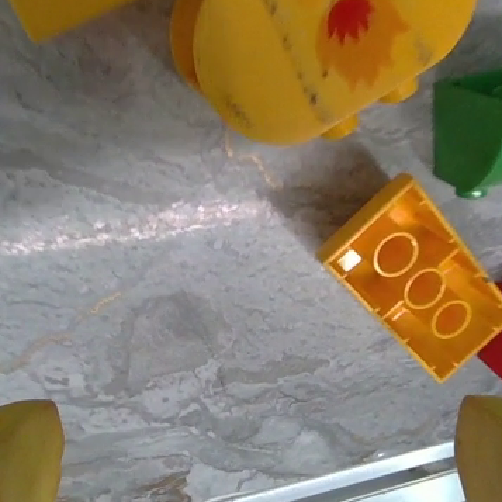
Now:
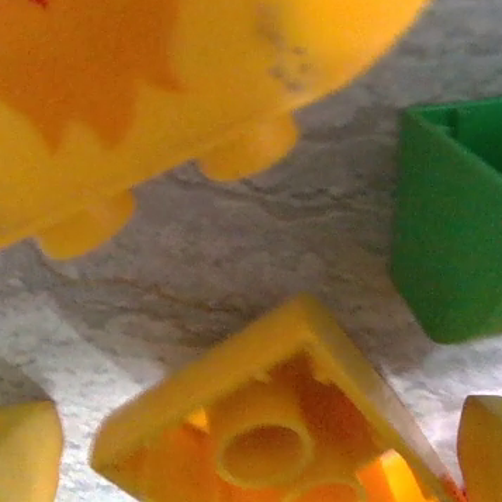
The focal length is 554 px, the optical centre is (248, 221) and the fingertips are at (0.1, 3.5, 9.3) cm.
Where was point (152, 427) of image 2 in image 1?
[343, 245]
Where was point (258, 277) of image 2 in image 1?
[369, 180]
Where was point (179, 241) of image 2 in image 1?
[332, 161]
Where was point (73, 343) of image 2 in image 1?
[277, 227]
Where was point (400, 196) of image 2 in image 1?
[435, 128]
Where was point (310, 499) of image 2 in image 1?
[418, 284]
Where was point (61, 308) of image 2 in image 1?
[273, 206]
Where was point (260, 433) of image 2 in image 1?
[394, 241]
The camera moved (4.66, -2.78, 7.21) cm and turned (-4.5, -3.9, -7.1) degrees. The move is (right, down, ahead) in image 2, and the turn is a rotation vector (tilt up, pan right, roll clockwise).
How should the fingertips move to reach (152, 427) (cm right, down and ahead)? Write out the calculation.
Match in image 1: (343, 245)
Lens distortion: small
Corrected for the turn = (343, 245) rotated by (4.5, 3.9, 7.1) degrees = (381, 216)
Disparity in x = 381 - 152 = 229 px
Pixels from centre = 381 - 248 = 133 px
Depth = (focal length * move right - pixels from centre * move ahead) / disparity = (554 * 4.66 - 133 * 7.21) / 229 = (2581.64 - 958.93) / 229 = 1622.71 / 229 = 7.1 cm
Right of the camera = (x - centre x) * depth / focal length = (152 - 248) * 7.1 / 554 = -1.2 cm
Down from the camera = (y - centre y) * depth / focal length = (427 - 221) * 7.1 / 554 = 2.6 cm
Offset = (right, down, depth) - fingertips = (-1.2, 2.6, 7.1) - (0.1, 3.5, 9.3) = (-1.3, -0.9, -2.2) cm
Is that point where the fingertips would close? maybe
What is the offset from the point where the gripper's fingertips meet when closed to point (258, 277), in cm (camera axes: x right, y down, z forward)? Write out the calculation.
Match in image 1: (369, 180)
Lens distortion: small
Corrected for the turn = (369, 180) rotated by (4.5, 3.9, 7.1) degrees = (417, 153)
Disparity in x = 417 - 258 = 159 px
Pixels from centre = 417 - 248 = 169 px
Depth = (focal length * move right - pixels from centre * move ahead) / disparity = (554 * 4.66 - 169 * 7.21) / 159 = (2581.64 - 1218.49) / 159 = 1363.15 / 159 = 8.6 cm
Right of the camera = (x - centre x) * depth / focal length = (258 - 248) * 8.6 / 554 = 0.2 cm
Down from the camera = (y - centre y) * depth / focal length = (277 - 221) * 8.6 / 554 = 0.9 cm
Offset = (right, down, depth) - fingertips = (0.2, 0.9, 8.6) - (0.1, 3.5, 9.3) = (0.1, -2.6, -0.7) cm
Is that point where the fingertips would close? no
